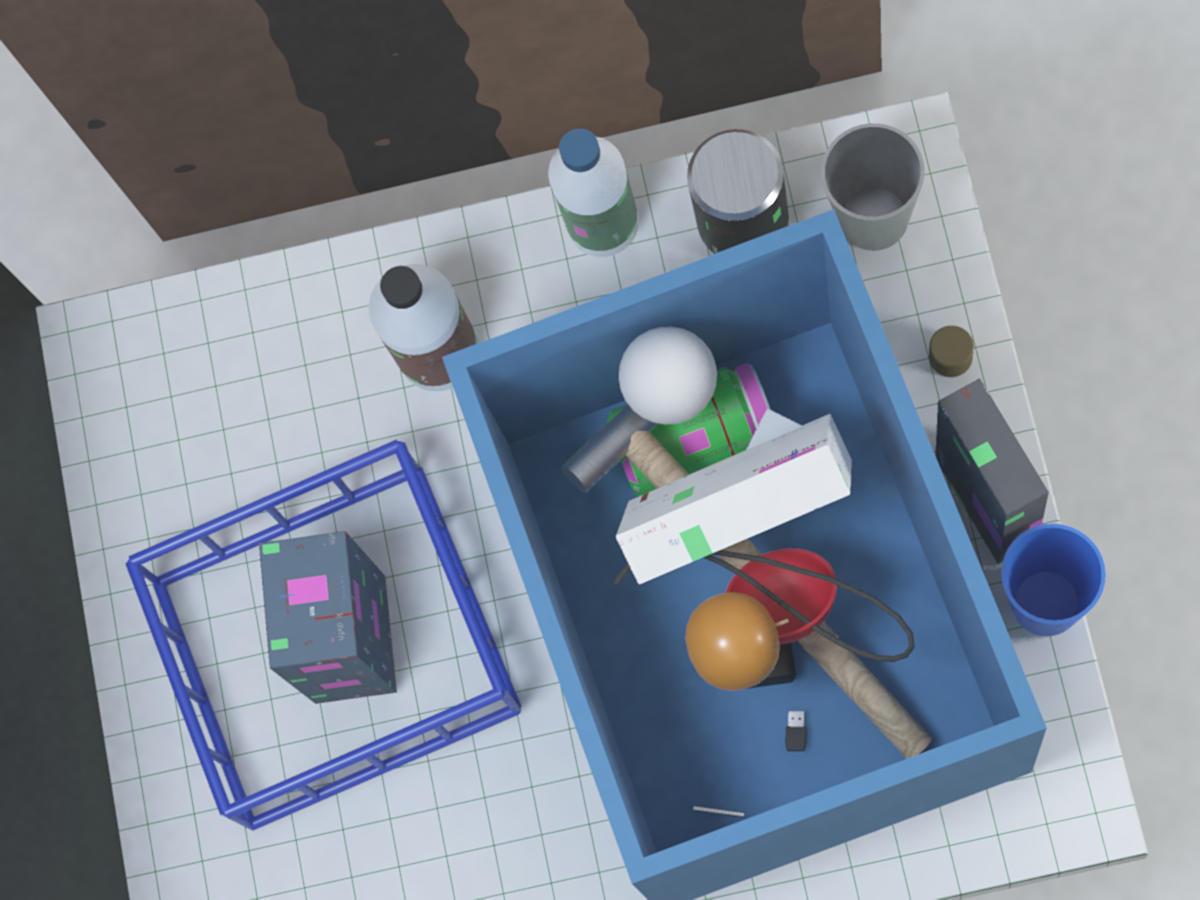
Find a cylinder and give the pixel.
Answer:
(951,351)

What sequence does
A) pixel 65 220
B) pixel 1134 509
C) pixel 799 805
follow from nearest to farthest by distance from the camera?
pixel 799 805, pixel 1134 509, pixel 65 220

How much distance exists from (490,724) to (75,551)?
0.37m

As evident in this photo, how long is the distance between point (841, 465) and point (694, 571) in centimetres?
25.7

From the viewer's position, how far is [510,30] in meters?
2.60

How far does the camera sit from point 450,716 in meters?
2.01

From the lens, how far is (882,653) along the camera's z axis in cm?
207.1

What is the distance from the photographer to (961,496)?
207.9 centimetres

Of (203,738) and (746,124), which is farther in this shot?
(746,124)

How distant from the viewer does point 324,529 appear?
2148 millimetres

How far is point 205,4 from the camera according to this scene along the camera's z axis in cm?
241.5

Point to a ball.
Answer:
(667, 375)

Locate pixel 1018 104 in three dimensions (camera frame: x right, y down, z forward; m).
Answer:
(0.443, -0.365, 2.860)

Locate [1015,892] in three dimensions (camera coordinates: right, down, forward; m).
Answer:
(0.408, 0.434, 2.654)

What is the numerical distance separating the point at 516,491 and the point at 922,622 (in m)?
0.34

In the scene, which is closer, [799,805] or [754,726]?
[799,805]

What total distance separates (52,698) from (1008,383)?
2.530 feet

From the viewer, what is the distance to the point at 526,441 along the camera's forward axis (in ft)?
7.04

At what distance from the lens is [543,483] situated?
2.13 metres
